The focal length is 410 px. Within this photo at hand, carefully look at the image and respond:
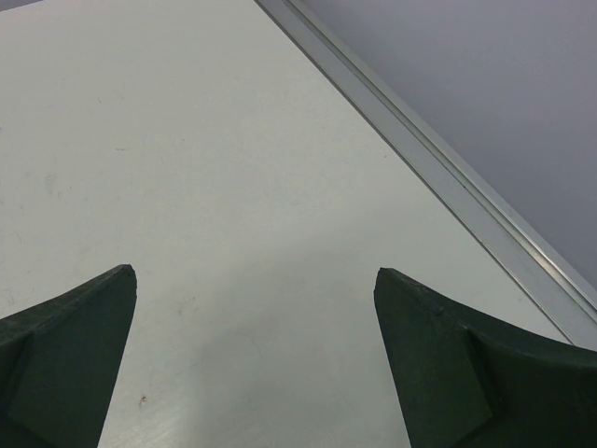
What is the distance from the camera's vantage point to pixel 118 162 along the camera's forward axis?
0.944 feet

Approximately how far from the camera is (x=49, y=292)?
9.09 inches

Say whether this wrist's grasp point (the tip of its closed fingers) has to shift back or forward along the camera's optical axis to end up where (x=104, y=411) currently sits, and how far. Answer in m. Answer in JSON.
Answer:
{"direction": "back", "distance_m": 0.034}

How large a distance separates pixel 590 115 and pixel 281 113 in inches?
7.92

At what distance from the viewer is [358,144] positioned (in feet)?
1.014

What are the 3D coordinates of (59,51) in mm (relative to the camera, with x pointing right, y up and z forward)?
(-221, 159, 353)

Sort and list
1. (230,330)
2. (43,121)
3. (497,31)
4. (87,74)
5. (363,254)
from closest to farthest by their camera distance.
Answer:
(230,330) < (363,254) < (497,31) < (43,121) < (87,74)

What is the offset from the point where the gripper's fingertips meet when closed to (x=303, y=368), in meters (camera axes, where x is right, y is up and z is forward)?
(0.018, -0.060, 0.071)

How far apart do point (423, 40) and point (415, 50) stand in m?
0.013

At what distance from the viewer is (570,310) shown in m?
0.260

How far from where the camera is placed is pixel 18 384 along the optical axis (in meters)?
0.072

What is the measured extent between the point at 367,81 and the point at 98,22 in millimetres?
268

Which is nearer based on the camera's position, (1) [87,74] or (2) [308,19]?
(1) [87,74]

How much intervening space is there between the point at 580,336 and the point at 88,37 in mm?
452

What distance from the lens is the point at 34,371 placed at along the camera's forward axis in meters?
0.077

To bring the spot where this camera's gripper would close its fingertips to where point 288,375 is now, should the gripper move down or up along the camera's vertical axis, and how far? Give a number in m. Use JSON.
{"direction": "down", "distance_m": 0.063}

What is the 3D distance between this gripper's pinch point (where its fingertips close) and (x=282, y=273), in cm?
10.1

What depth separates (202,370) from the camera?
0.214m

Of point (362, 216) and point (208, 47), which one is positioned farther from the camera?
point (208, 47)

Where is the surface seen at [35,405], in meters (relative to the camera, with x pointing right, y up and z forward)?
(-0.054, -0.037, 0.078)

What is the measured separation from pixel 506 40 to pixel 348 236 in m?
0.169

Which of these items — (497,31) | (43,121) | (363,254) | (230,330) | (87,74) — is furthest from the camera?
(87,74)

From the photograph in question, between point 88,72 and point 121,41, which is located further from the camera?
point 121,41

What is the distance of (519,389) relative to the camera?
0.071 metres

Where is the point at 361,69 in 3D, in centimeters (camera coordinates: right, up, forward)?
(5.7, 14.3, 38.0)

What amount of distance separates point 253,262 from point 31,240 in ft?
0.481

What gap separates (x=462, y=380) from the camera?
0.089 m
